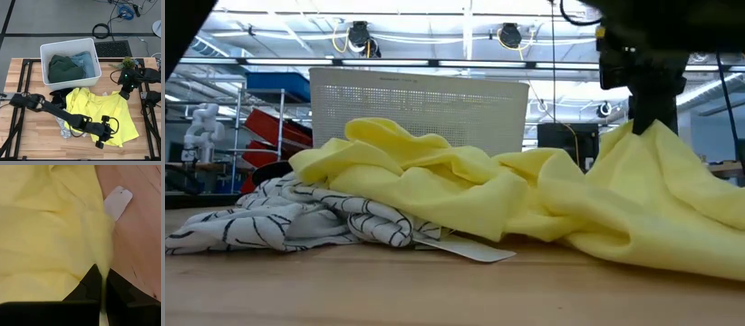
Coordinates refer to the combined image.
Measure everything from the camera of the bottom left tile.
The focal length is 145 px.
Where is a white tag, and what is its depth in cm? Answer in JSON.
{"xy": [118, 201], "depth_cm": 21.7}
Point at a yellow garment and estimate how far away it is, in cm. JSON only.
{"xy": [34, 228], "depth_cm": 21.4}
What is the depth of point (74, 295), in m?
0.06
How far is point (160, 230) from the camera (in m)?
0.20
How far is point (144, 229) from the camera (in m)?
0.20
